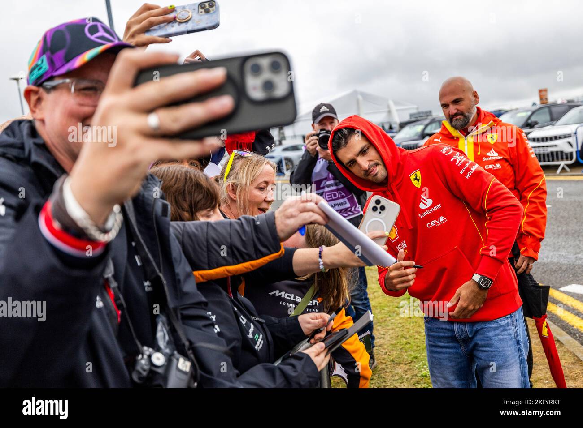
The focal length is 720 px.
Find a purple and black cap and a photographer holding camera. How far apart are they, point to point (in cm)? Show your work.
Purple and black cap: at (70, 48), depth ≈ 146.9 cm
Photographer holding camera: at (334, 195), depth ≈ 472.6 cm
Difference across the image ≈ 76.2 cm
Depth difference = 472.6 − 146.9 = 325.7 cm
Distance = √(difference across the image² + depth difference²) = √(76.2² + 325.7²) = 334.5 cm
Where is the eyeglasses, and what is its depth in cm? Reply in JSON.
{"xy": [80, 89], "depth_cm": 146.1}
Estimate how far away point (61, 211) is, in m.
1.175
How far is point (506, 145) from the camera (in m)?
3.631
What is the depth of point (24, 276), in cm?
120.4
